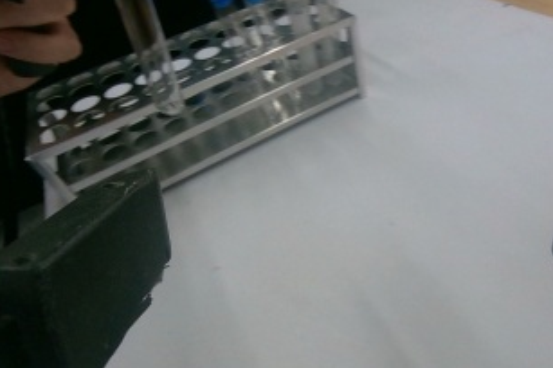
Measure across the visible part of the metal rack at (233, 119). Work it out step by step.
Physical span ≈ 24.3 cm
Opposite edges: (34, 165), (356, 38)
Span in the image = √((356 - 34)² + (165 - 38)²) = 346 px
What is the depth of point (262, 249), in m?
0.247
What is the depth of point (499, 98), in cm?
31.5
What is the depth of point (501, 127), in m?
0.291
